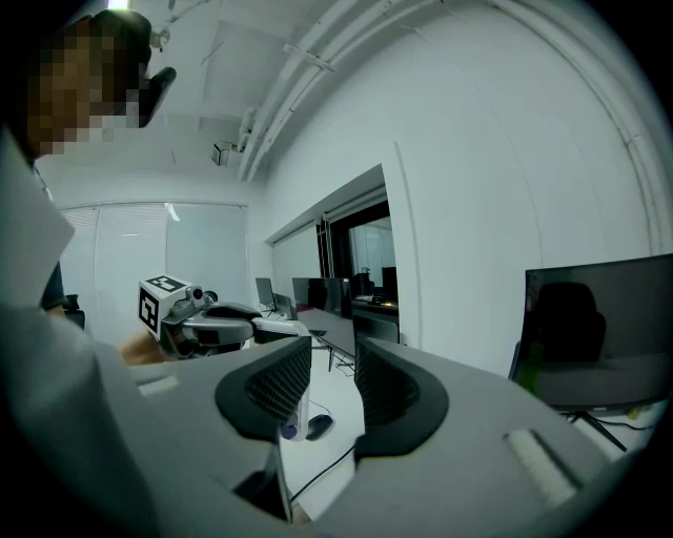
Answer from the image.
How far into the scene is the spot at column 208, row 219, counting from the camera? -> 186.5 centimeters.
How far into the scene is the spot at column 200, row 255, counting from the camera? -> 179.3 centimeters.
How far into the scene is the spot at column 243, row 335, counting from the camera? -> 17.7 centimeters.
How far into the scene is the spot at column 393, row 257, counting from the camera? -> 95.8 centimeters.
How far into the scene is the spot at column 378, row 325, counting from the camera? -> 67.7 centimeters.
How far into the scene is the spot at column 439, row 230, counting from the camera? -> 56.0 centimeters.
